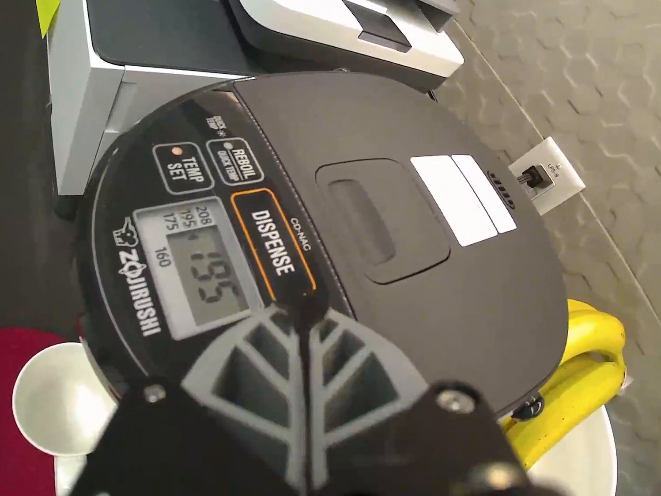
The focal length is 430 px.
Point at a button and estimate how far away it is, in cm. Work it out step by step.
Position in the image: (180, 161)
Endpoints: (160, 175), (204, 160)
Size in pixels = sqrt((204 - 160)^2 + (175 - 160)^2) = 46 px
Physical size ≈ 1.7 cm
Distance = focal length * physical size / size in pixels = 430 * 1.7 / 46 = 15.9 cm
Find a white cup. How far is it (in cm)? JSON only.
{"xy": [66, 405], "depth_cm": 29.1}
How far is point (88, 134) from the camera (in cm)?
35.5
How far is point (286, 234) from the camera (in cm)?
15.7
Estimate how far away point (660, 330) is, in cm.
40.9
